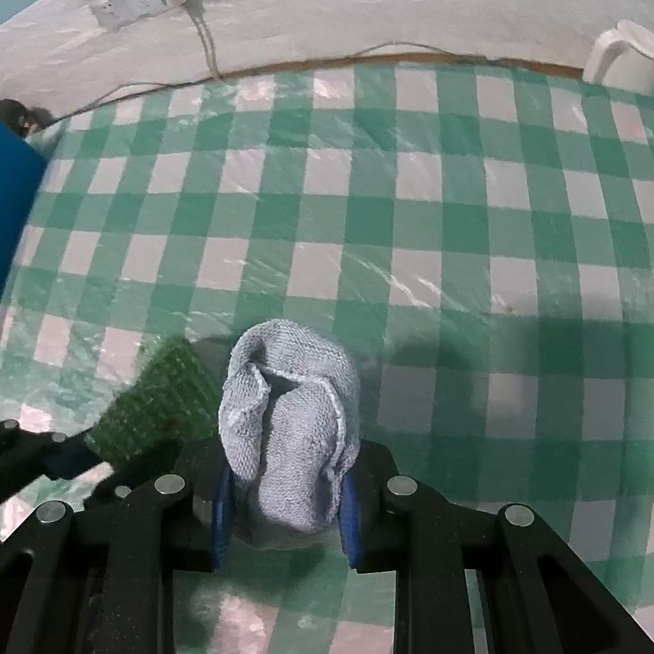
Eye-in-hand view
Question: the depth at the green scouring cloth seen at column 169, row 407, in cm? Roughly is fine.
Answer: Estimated at 18 centimetres.

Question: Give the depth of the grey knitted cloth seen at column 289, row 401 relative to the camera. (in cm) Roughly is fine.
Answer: The grey knitted cloth seen at column 289, row 401 sits about 9 centimetres away.

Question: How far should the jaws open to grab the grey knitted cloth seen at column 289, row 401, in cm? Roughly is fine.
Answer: Around 3 centimetres across.

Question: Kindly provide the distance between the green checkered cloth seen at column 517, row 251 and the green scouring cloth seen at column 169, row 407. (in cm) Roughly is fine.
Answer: They're about 21 centimetres apart.

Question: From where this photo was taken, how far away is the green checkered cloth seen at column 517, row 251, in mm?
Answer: 207 millimetres or so.

